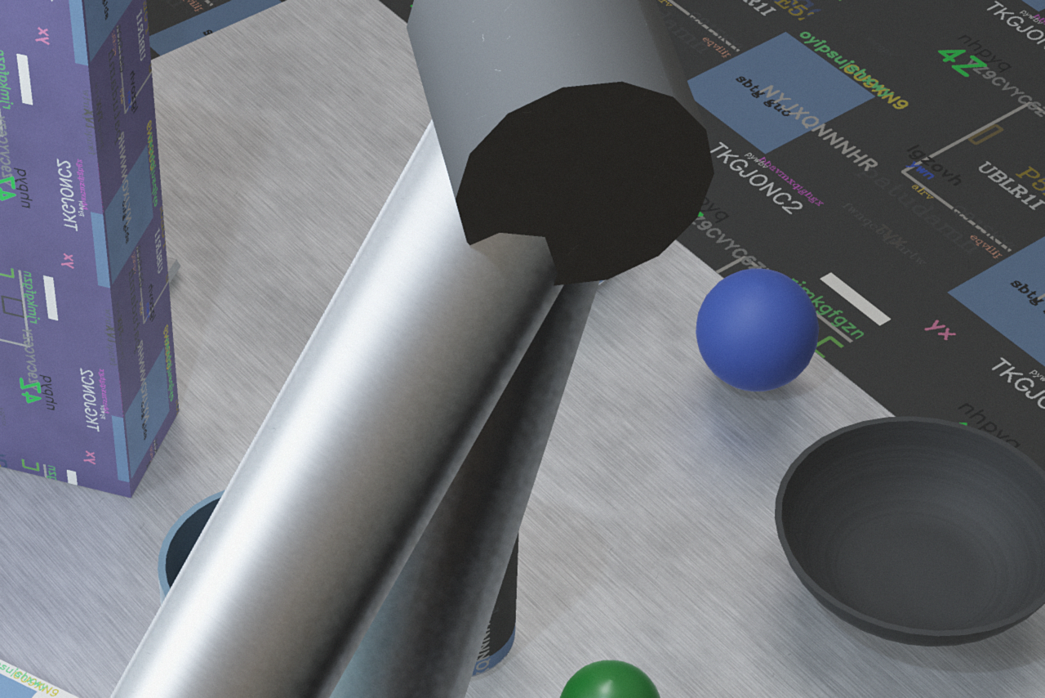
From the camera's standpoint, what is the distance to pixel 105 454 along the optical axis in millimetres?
1265

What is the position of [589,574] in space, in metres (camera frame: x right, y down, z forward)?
(0.029, 0.098, 1.256)

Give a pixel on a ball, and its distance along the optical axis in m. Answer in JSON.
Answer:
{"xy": [757, 329], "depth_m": 1.302}

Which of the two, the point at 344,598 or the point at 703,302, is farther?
the point at 703,302

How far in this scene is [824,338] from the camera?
2286 mm

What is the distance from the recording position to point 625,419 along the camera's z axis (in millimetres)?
1326

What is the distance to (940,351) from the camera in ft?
7.48

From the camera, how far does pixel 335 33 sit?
1.53 metres

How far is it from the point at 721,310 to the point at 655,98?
65.4cm

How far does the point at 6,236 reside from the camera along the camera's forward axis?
1.19m

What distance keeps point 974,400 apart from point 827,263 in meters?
0.19

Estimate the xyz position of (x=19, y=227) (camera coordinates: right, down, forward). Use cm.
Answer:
(-20.7, -5.0, 118.6)

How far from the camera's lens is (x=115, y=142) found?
1.16 meters

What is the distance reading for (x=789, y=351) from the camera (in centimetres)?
130.6

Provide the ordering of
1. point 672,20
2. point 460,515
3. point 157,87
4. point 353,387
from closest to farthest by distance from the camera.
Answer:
1. point 353,387
2. point 460,515
3. point 157,87
4. point 672,20

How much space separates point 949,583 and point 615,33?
629 mm

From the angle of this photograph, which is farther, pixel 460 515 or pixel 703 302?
pixel 703 302

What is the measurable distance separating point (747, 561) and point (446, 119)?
61.3cm
